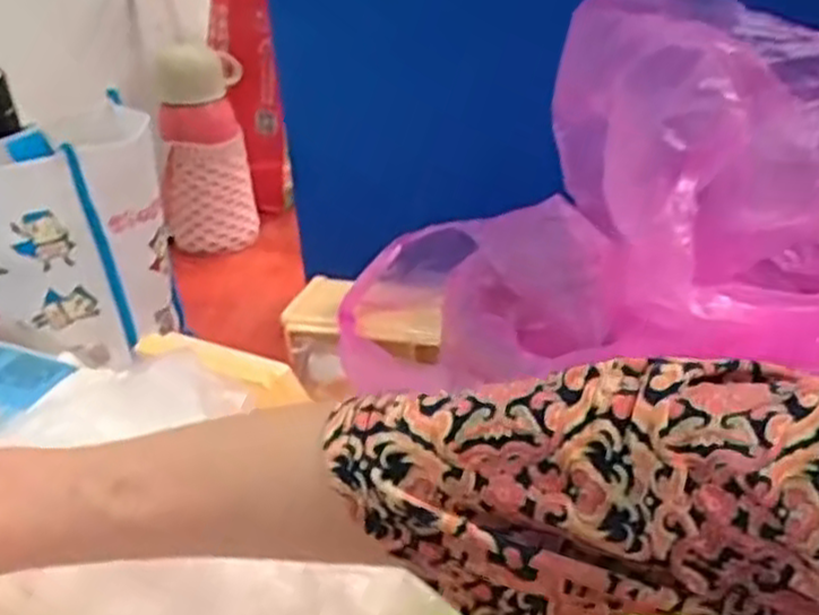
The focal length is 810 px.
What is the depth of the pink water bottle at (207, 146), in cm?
85.5
